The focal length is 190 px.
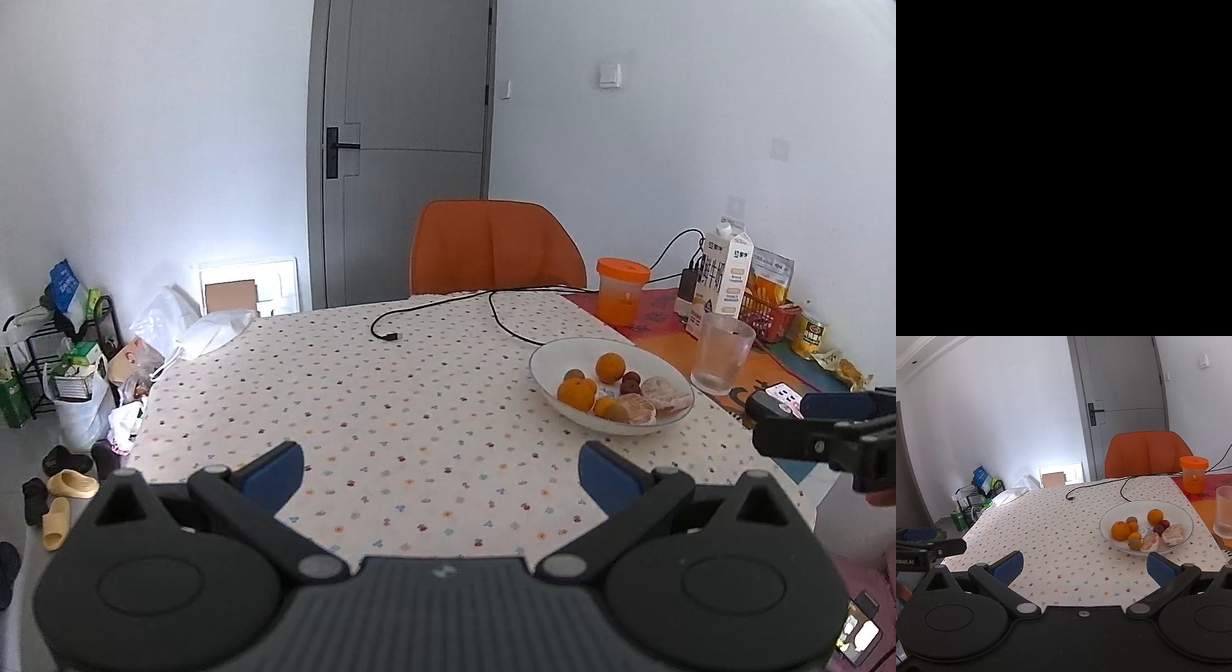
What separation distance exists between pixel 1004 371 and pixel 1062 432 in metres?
0.970

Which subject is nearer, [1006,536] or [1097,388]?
[1006,536]

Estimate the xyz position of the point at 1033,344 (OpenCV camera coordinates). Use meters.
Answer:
(-0.366, -1.654, 1.471)

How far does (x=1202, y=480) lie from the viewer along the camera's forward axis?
500 mm

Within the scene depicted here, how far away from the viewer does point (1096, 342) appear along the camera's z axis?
54.28 inches

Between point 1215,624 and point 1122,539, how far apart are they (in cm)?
36.2

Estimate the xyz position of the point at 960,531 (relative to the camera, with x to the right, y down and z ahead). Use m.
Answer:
(-1.358, 0.348, 2.230)

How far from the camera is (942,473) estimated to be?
2.280 m

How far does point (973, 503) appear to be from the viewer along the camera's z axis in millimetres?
2271

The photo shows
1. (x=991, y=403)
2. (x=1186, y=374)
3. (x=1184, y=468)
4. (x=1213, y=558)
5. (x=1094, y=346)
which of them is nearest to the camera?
(x=1213, y=558)

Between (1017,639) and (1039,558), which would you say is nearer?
(1017,639)

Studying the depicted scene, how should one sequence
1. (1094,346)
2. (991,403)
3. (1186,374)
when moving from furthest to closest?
(991,403) → (1094,346) → (1186,374)

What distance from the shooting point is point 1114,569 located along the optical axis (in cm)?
33.5

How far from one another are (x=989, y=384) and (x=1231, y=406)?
2175 mm

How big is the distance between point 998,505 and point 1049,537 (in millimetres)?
361

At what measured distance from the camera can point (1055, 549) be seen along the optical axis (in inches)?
16.94

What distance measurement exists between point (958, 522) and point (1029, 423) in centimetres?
148.3

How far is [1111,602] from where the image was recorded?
0.271 metres

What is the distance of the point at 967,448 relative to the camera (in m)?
2.076

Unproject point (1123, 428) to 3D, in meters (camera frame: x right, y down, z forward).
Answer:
(0.575, -0.753, 1.737)

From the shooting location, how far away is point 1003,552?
0.456 meters

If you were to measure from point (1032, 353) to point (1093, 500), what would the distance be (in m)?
1.849

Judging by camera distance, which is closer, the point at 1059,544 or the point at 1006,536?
the point at 1059,544
